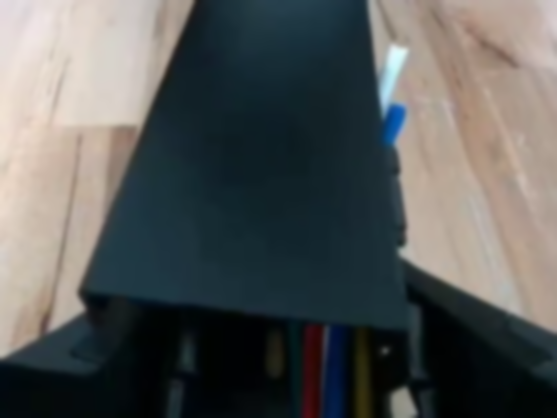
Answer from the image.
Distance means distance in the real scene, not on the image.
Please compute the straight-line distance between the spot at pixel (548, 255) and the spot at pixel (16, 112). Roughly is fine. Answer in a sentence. The Euclidean distance from the spot at pixel (548, 255) to the spot at pixel (16, 112) measures 0.19 meters.
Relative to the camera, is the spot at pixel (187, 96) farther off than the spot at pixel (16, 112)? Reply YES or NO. NO.
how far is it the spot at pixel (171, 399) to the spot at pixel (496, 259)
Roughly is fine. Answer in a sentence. The direct distance between the spot at pixel (171, 399) and the spot at pixel (496, 259) works out to 0.11 meters.
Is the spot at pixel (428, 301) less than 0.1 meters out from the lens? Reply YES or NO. YES.
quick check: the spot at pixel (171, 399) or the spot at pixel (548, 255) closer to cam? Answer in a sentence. Depth-wise, of the spot at pixel (171, 399) and the spot at pixel (548, 255), the nearer is the spot at pixel (171, 399).
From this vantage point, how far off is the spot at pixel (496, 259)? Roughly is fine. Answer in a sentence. The spot at pixel (496, 259) appears at a camera distance of 0.14 meters.
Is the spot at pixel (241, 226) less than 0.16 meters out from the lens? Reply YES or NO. YES.
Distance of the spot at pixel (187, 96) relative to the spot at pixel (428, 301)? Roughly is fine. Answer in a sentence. The distance of the spot at pixel (428, 301) from the spot at pixel (187, 96) is about 0.06 meters.
